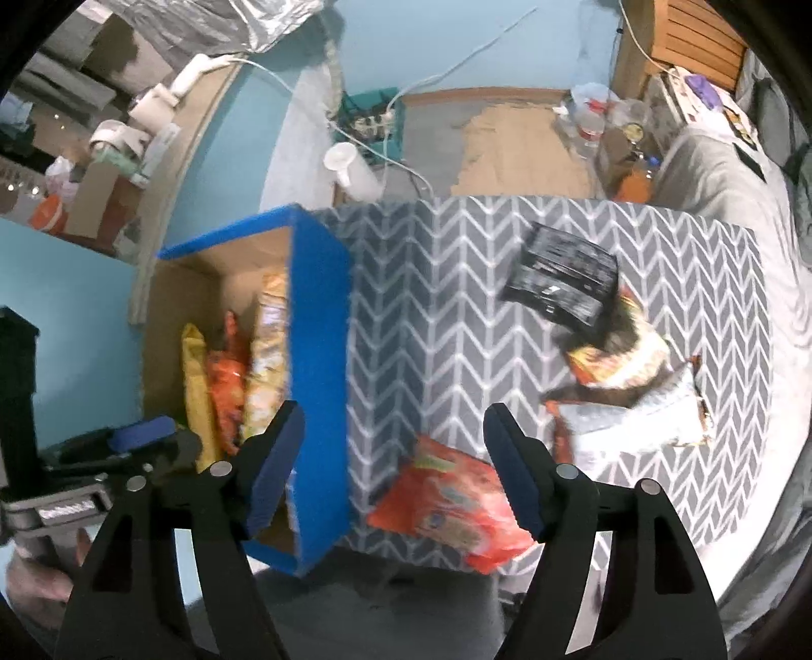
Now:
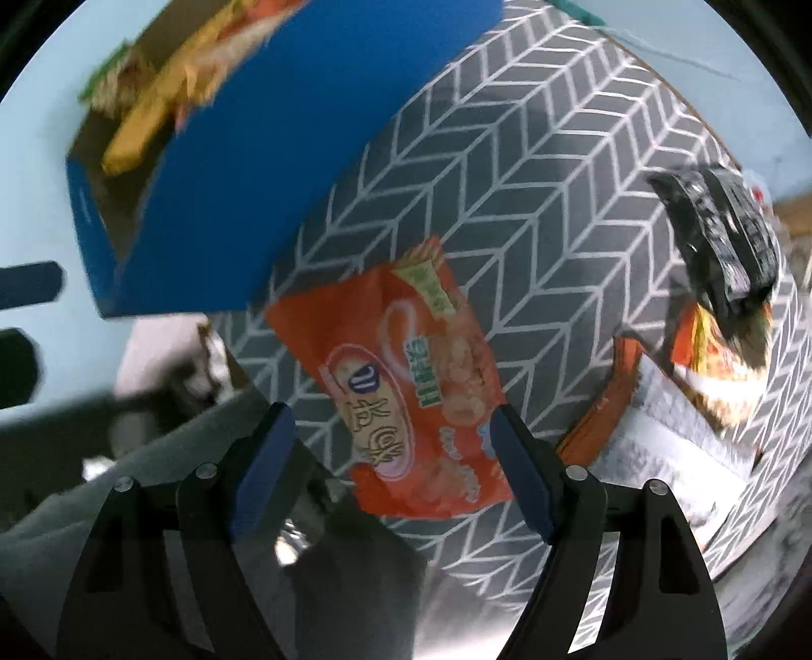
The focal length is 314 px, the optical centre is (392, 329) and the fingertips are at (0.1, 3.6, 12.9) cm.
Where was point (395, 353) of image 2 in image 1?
[440, 501]
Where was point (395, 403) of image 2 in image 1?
[458, 519]
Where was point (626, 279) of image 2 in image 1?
[526, 370]
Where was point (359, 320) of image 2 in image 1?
[414, 498]
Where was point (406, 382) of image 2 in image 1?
[455, 508]
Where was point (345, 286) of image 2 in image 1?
[397, 485]
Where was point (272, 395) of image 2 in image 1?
[398, 555]
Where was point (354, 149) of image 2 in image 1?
[344, 412]
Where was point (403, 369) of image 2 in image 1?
[449, 504]
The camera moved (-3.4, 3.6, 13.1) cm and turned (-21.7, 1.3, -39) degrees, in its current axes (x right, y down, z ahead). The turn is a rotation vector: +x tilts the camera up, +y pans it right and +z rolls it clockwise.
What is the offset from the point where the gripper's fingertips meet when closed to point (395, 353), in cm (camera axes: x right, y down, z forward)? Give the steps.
In image 1: (440, 501)
Lens distortion: too large to triangulate
Depth by eye ≈ 14.7 cm
Right of the camera = (x - centre x) × depth / focal length = (395 - 392) × 14.7 / 314 = 0.1 cm
Down from the camera = (y - centre y) × depth / focal length = (353 - 329) × 14.7 / 314 = 1.1 cm
From the fingertips = (right, down, depth) - fingertips = (0.1, 1.1, 14.7) - (0.1, 3.6, 12.9) = (0.0, -2.5, 1.8) cm
Between the fingers? no
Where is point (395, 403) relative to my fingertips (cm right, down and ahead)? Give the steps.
In image 1: (458, 519)
Lens distortion: too large to triangulate
Depth by eye ≈ 14.7 cm
Right of the camera = (x - centre x) × depth / focal length = (395 - 392) × 14.7 / 314 = 0.1 cm
Down from the camera = (y - centre y) × depth / focal length = (403 - 329) × 14.7 / 314 = 3.5 cm
From the fingertips = (right, down, depth) - fingertips = (0.1, 3.5, 14.7) - (0.1, 3.6, 12.9) = (0.0, -0.1, 1.8) cm
Between the fingers? no
